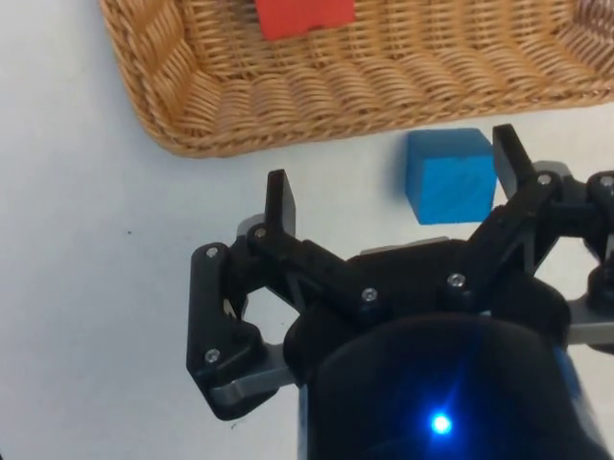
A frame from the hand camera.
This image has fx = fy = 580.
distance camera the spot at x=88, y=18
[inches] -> 14.0
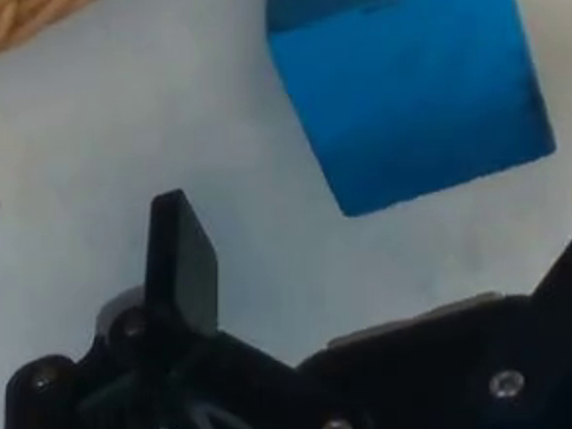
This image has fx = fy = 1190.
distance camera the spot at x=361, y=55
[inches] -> 9.6
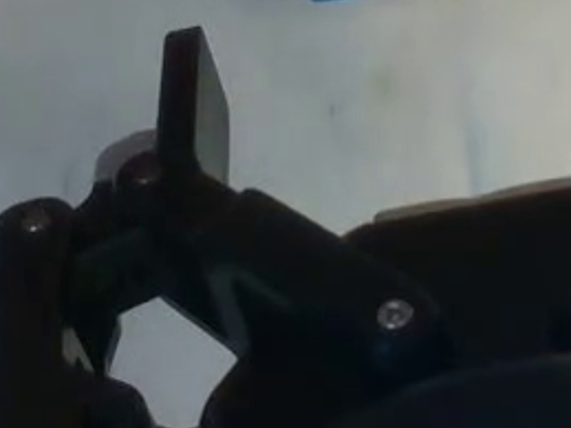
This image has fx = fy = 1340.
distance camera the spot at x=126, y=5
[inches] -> 14.4
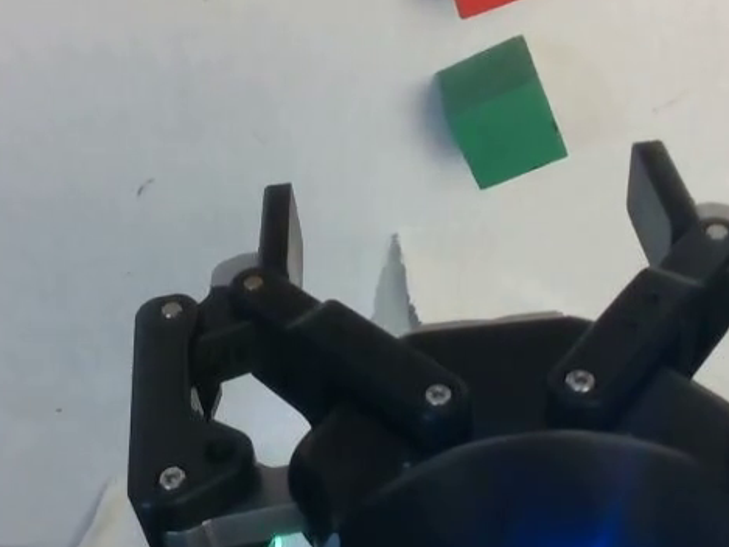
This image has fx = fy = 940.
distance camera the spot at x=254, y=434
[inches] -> 27.3
